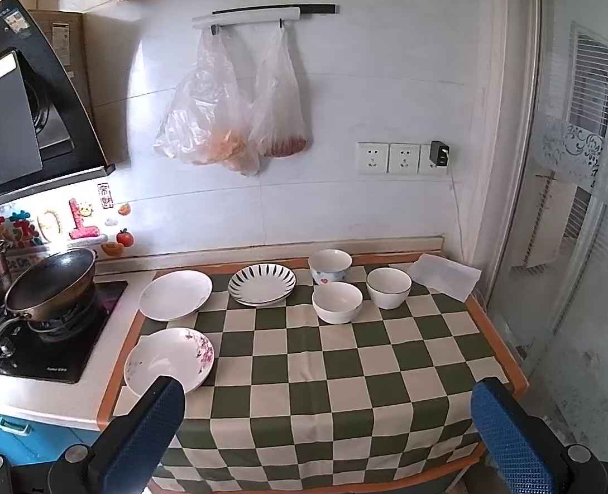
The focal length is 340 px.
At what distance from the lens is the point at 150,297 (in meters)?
0.87

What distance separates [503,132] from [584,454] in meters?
0.86

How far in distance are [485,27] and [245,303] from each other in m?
0.96

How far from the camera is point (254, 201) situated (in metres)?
0.95

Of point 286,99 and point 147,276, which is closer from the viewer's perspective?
point 286,99

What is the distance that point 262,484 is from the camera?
656mm

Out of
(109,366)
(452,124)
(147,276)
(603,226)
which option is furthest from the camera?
(147,276)

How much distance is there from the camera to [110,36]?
676 mm

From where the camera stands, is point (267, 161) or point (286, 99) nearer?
point (286, 99)

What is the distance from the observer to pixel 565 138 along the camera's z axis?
560 mm

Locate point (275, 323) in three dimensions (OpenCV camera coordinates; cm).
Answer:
(-6.7, 17.7, 78.8)

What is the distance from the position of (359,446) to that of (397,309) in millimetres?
348

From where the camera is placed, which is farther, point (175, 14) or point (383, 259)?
point (383, 259)

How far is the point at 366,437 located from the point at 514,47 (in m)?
0.94

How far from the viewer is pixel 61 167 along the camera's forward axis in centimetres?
74.9

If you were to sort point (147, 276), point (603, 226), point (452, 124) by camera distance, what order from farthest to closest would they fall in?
1. point (147, 276)
2. point (452, 124)
3. point (603, 226)

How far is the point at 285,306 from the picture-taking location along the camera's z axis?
842 mm

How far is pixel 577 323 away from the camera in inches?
22.29

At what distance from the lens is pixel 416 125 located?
86.0 centimetres

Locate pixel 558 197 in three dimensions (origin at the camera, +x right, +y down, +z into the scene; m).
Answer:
(0.562, -0.127, 0.613)

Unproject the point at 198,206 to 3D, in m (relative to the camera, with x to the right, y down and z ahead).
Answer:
(-0.300, -0.119, 0.948)

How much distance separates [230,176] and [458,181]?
65.4 cm

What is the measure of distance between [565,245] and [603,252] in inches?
4.72
